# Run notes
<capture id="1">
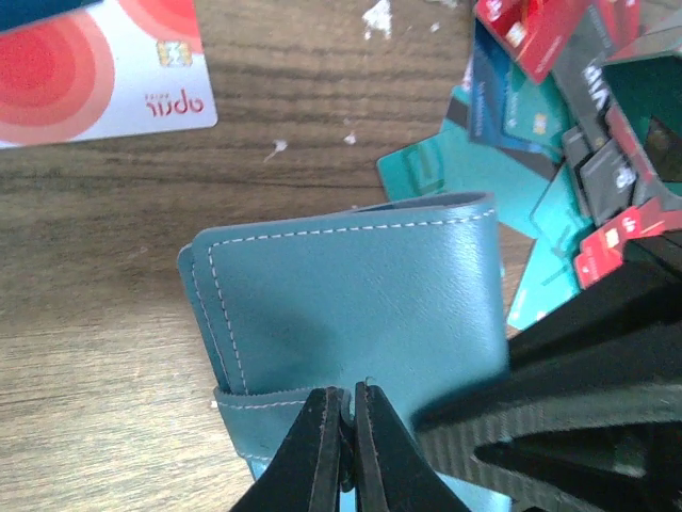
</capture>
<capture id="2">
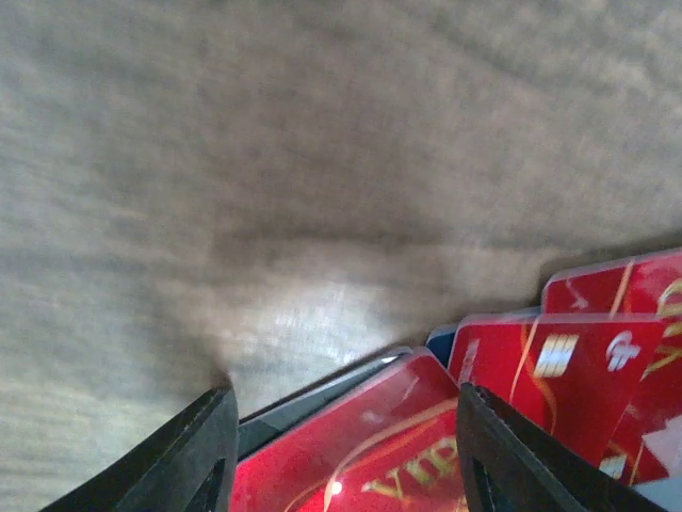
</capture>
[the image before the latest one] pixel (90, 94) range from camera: 0.144 meters
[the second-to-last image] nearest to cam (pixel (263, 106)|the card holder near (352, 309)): The card holder near (352, 309)
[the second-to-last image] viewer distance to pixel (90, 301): 0.149 meters
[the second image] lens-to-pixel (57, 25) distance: 0.058 meters
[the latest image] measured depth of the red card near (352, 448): 0.102 meters
